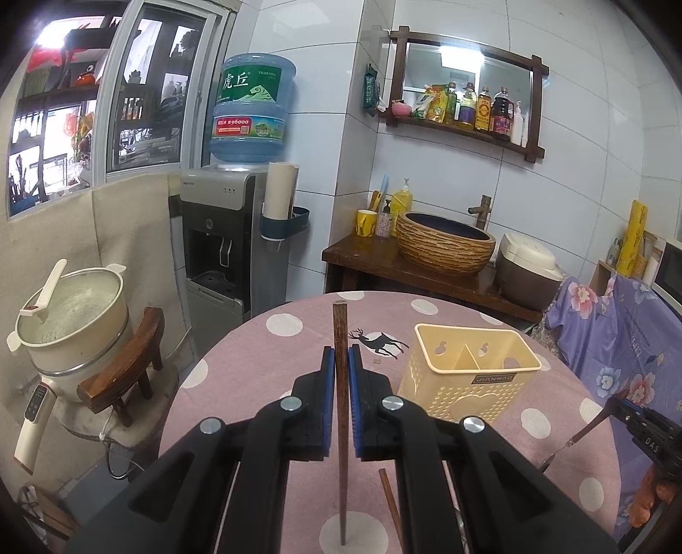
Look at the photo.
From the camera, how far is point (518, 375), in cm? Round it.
Approximately 21 cm.
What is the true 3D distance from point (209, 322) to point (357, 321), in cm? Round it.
Approximately 69 cm.
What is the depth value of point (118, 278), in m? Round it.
Approximately 0.40 m.
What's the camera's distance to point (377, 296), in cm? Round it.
Approximately 64 cm.
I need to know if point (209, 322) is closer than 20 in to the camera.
No.
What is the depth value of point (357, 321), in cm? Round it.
Approximately 53 cm.
